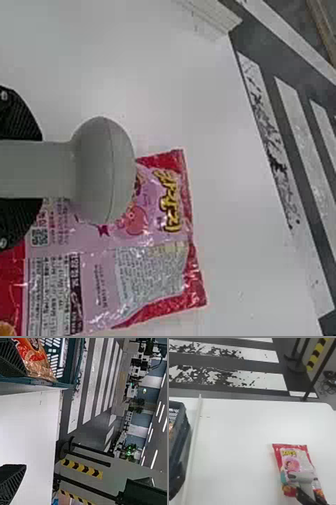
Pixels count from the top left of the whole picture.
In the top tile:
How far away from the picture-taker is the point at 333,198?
11.053ft

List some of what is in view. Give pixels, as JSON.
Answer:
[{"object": "scanner", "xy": [99, 168]}]

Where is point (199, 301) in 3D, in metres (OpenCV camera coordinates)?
(0.033, 0.143, 0.330)

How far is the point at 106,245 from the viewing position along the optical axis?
0.853ft

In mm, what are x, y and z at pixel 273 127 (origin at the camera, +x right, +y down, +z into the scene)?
(941, -360, 2847)

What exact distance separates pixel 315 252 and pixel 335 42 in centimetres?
523.4

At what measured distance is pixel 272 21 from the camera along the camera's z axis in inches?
161.67

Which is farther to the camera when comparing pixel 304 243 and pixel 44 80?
pixel 304 243

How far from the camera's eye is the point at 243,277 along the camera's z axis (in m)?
0.45

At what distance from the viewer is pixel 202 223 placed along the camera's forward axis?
42.8 cm

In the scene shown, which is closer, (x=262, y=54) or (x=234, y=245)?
(x=234, y=245)

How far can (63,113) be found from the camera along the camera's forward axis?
32.5cm

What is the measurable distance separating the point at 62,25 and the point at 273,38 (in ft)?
13.21

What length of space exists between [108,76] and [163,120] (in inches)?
4.01

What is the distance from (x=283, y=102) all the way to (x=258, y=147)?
2897 mm

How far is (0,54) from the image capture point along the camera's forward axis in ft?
0.96

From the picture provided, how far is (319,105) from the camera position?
4275 millimetres

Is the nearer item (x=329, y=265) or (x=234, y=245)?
(x=234, y=245)
